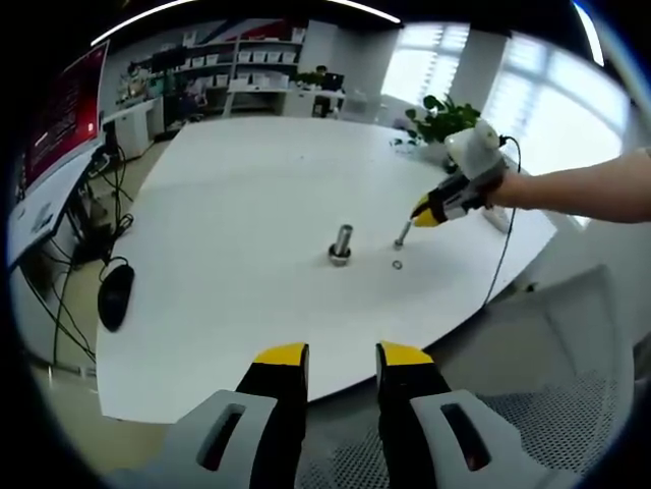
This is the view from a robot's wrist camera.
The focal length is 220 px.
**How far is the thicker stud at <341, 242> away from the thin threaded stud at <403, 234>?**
That's roughly 13.1 cm.

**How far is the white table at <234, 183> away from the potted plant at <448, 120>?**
That's roughly 88.0 cm.

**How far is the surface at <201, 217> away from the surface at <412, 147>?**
That's roughly 92.5 cm.

